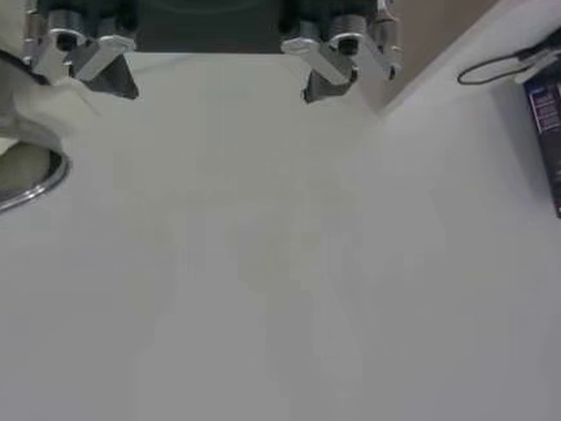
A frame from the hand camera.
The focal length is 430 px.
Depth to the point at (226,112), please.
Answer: 735 millimetres
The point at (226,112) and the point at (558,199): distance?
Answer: 609 millimetres
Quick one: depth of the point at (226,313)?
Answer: 705 millimetres
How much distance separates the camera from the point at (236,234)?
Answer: 719 millimetres
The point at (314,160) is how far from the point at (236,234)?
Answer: 190 millimetres
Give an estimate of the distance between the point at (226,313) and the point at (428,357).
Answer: 356 millimetres
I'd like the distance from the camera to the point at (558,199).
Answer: 808 millimetres
